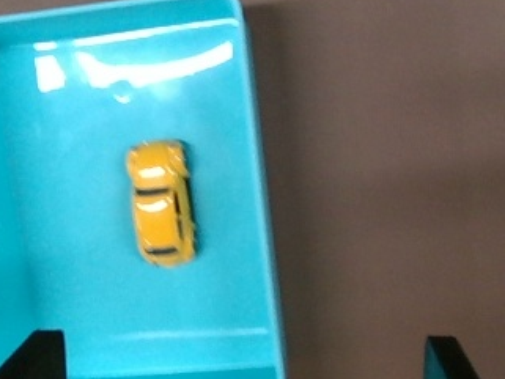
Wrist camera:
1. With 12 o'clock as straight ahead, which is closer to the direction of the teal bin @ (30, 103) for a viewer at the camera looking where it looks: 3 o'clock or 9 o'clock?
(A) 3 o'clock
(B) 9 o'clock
B
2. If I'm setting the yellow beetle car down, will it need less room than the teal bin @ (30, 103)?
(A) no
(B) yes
B
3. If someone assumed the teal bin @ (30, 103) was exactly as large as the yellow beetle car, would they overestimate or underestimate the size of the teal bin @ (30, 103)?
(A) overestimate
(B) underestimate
B
